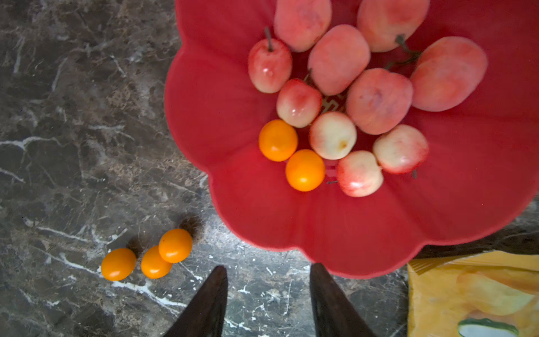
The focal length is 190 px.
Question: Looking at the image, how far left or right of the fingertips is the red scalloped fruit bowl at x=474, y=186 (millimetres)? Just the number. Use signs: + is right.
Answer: 139

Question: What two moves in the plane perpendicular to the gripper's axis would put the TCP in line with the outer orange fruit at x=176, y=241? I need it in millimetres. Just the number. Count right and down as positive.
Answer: (-97, 64)

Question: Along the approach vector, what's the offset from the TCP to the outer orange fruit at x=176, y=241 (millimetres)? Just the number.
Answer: 80

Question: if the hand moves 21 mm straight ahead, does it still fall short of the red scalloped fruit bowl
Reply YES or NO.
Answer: YES.

